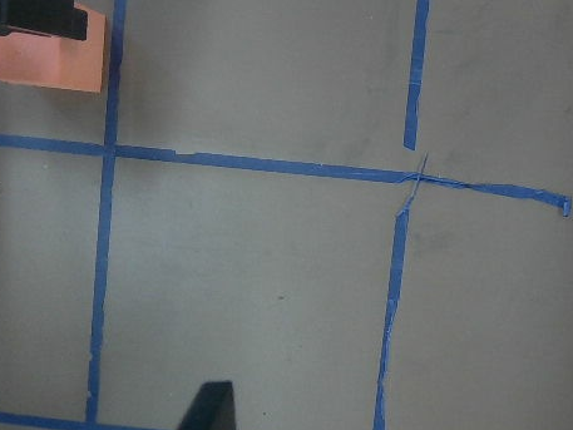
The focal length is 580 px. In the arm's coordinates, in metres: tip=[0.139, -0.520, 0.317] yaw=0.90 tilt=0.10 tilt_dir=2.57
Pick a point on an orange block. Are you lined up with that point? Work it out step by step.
Orange block: pixel (18, 58)
Spot straight below the gripper: (387, 250)
Offset right in the picture ≈ -0.260 m
Offset up in the picture ≈ 0.150 m
Picture right, in the arm's axes = (cos(yaw), sin(yaw)) = (cos(0.90), sin(0.90)) = (0.622, 0.783)
Picture up, in the arm's axes = (-sin(yaw), cos(yaw)) = (-0.783, 0.622)
Move = offset right · picture right + offset up · picture up = -0.260 · (0.622, 0.783) + 0.150 · (-0.783, 0.622) = (-0.279, -0.110) m
Target = tip + move = (0.139, -0.520) + (-0.279, -0.110) = (-0.140, -0.630) m
Length of the move = √((-0.279)² + (-0.110)²) = 0.300 m
Lined up (within 0.02 m)? 0.300 ≥ 0.02, so no
